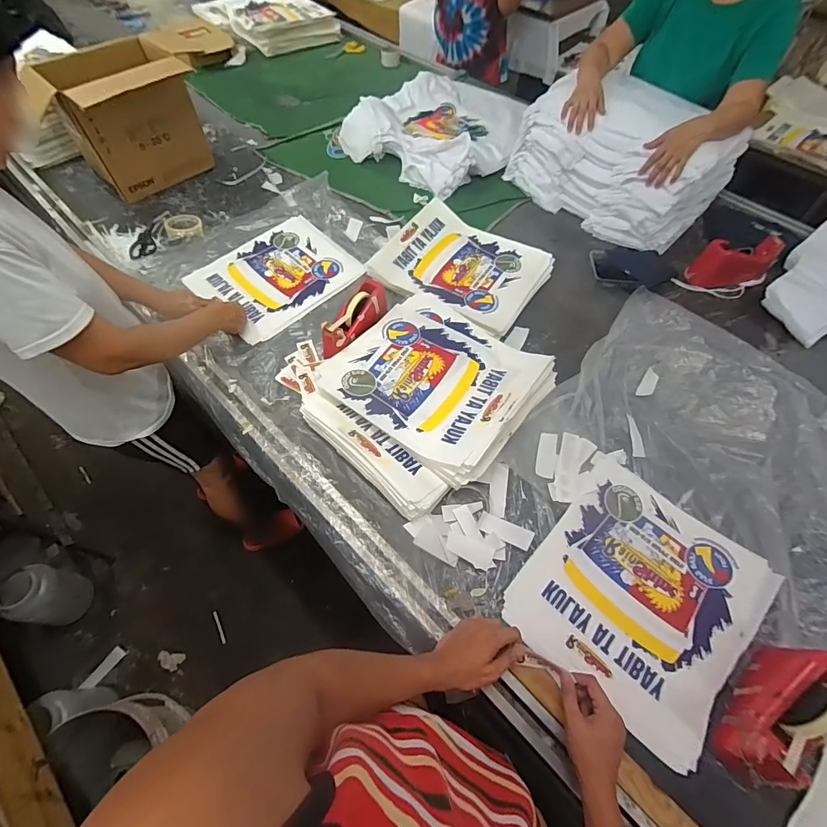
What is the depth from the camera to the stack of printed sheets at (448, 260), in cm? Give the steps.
Opposite edges: (395, 234), (530, 300)
Physical span across the view ≈ 39.2 cm
Span in pixels = √((530 − 395)² + (300 − 234)²) = 150 px
Focal length ≈ 410 px
Depth = focal length × physical span ÷ span in pixels = 410 × 39.2 ÷ 150 = 107.1 cm
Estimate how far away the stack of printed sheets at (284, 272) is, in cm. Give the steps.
Opposite edges: (244, 341), (361, 263)
Physical span across the view ≈ 37.1 cm
Span in pixels = √((361 − 244)² + (341 − 263)²) = 141 px
Depth = focal length × physical span ÷ span in pixels = 410 × 37.1 ÷ 141 = 107.9 cm
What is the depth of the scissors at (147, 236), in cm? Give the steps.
Opposite edges: (169, 211), (135, 260)
Physical span across the view ≈ 16.7 cm
Span in pixels = √((169 − 135)² + (260 − 211)²) = 60 px
Depth = focal length × physical span ÷ span in pixels = 410 × 16.7 ÷ 60 = 114.1 cm
